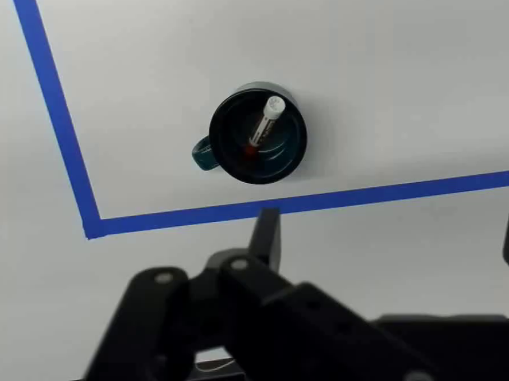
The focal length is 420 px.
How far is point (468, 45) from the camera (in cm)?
51.7
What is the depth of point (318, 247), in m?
0.605
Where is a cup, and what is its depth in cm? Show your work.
Pixel: (260, 168)
Edges: (214, 112), (299, 162)
Apparent size = √((299 - 214)² + (162 - 112)²) = 99 px
True size ≈ 10.5 cm
Distance from the camera = focal length · true size / apparent size = 420 · 10.5 / 99 = 44.5 cm
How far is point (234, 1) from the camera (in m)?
0.477
